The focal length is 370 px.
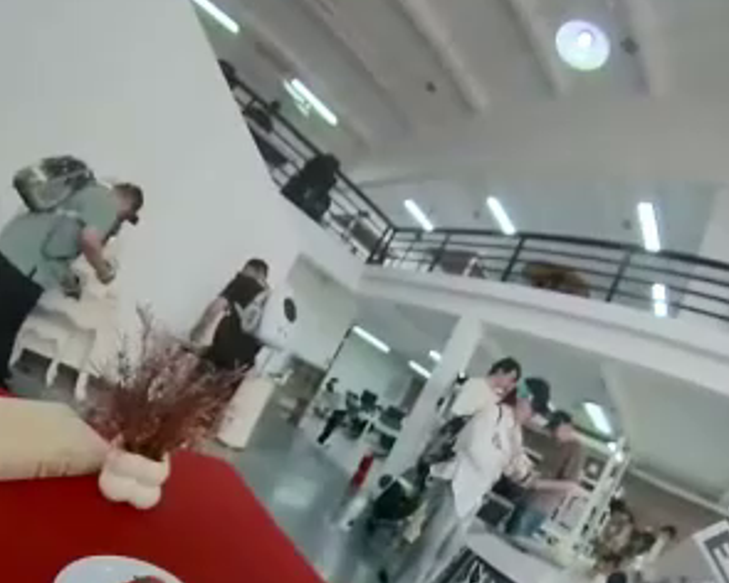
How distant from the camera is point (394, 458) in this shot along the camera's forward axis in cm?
368.3

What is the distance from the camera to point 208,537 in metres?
0.469

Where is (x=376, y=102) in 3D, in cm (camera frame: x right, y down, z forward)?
(13.3, -293.8, 591.3)

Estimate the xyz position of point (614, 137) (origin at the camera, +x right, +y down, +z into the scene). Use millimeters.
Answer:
(2911, -2091, 4120)

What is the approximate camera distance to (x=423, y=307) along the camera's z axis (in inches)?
183.37

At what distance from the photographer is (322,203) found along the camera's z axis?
5513 mm

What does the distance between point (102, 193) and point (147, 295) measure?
1.041 meters

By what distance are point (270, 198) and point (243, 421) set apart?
212.4 centimetres

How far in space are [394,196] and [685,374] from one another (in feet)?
17.057

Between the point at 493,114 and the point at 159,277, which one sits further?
the point at 493,114

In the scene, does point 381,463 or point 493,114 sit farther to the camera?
point 493,114

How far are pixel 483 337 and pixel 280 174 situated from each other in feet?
11.282

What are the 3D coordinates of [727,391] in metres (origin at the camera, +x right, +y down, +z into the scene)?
(2.772, 0.557, 2.029)

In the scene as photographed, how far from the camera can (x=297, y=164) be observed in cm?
549.6

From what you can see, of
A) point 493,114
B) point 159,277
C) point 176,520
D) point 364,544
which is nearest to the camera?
point 176,520

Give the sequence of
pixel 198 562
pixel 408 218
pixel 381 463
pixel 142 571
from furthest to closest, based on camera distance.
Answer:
pixel 408 218 → pixel 381 463 → pixel 198 562 → pixel 142 571

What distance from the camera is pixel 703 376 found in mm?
2220

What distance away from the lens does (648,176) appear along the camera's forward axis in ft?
12.342

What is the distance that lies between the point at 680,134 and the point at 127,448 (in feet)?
17.799

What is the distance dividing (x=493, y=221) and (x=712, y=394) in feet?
12.212

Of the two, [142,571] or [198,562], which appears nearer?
[142,571]

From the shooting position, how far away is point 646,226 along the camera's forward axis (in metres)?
3.788

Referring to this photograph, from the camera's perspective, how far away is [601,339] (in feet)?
9.718
